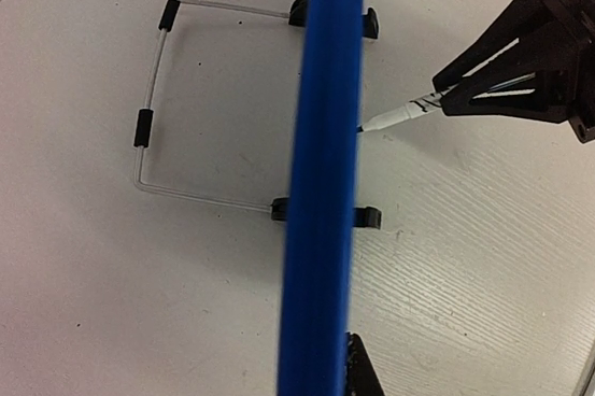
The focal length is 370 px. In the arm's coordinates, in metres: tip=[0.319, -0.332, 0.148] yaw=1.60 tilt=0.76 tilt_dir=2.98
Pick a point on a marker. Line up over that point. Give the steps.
Marker: at (427, 103)
Where the gripper would land: (298, 301)
Error right in the image: about 0.066 m
Error up in the image: about 0.112 m
Image right, in the arm's axes = (cos(yaw), sin(yaw)) = (cos(1.60), sin(1.60)) = (-0.029, 1.000)
Image up, in the arm's axes = (-sin(yaw), cos(yaw)) = (-1.000, -0.029)
Move = error right * image right + error up * image up = 0.066 * (-0.029, 1.000) + 0.112 * (-1.000, -0.029) = (-0.114, 0.063) m
Target = tip + move = (0.319, -0.332) + (-0.114, 0.063) = (0.205, -0.269) m
Length of the move = sqrt((-0.114)^2 + 0.063^2) = 0.130 m
Lined up to begin with (within 0.02 m)? 0.130 >= 0.02, so no
